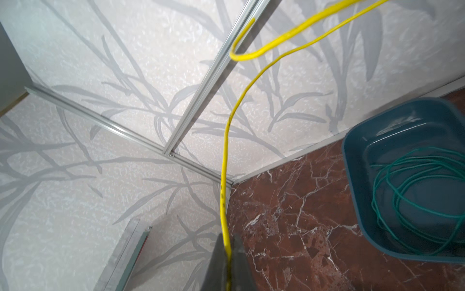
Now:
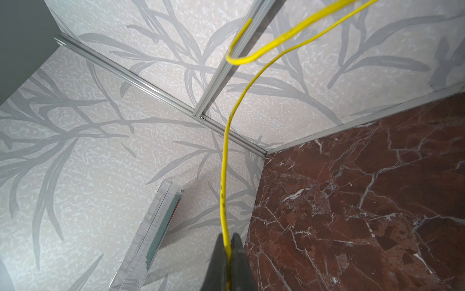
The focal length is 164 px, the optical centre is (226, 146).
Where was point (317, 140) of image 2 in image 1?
[268, 170]
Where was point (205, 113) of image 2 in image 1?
[174, 151]
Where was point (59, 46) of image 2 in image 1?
[28, 94]
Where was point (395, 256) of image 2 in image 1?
[318, 261]
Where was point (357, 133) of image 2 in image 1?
[293, 165]
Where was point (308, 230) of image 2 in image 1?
[264, 251]
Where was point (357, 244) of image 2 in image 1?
[296, 257]
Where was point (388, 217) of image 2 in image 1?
[313, 231]
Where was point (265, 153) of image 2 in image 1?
[231, 184]
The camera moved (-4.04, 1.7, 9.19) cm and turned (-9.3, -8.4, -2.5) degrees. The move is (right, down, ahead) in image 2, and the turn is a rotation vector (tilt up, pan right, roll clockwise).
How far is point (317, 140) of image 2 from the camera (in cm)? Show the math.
In image 1: (268, 170)
Lens distortion: small
Corrected for the turn = (268, 170) rotated by (9.3, 8.4, 2.5) degrees = (294, 146)
Disparity in x = 294 - 317 = -23 px
Pixels from centre = 294 - 226 = 68 px
Depth = (focal length * move right - pixels from centre * move ahead) / disparity = (164 * (-4.04) - 68 * 9.19) / (-23) = (-662.56 - 624.92) / (-23) = -1287.48 / (-23) = 56.0 cm
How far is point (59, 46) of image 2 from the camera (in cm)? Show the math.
In image 1: (28, 94)
Lens distortion: small, but non-square pixels can throw off triangulation
Depth ~ 60.7 cm
